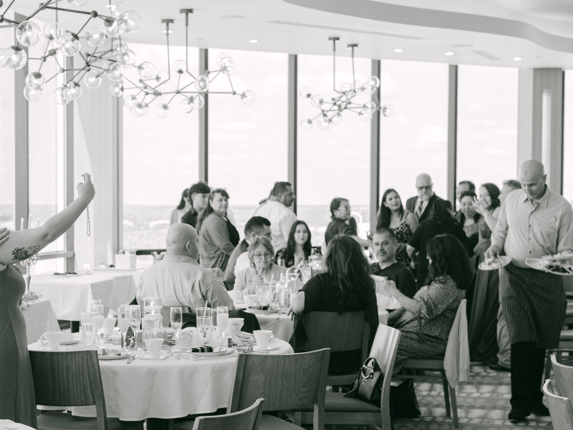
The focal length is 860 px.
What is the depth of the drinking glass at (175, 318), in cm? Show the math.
Edge pixels: (176, 306), (176, 333)
Real span ≈ 14.3 cm
Span in the image = 333 − 306 = 27 px
Distance = focal length × real span ÷ span in the image = 860 × 14.3 ÷ 27 = 455.5 cm
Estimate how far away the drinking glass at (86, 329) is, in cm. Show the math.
Edge pixels: (86, 312), (88, 345)
Real span ≈ 17.6 cm
Span in the image = √((88 − 86)² + (345 − 312)²) = 33 px
Distance = focal length × real span ÷ span in the image = 860 × 17.6 ÷ 33 = 458.7 cm
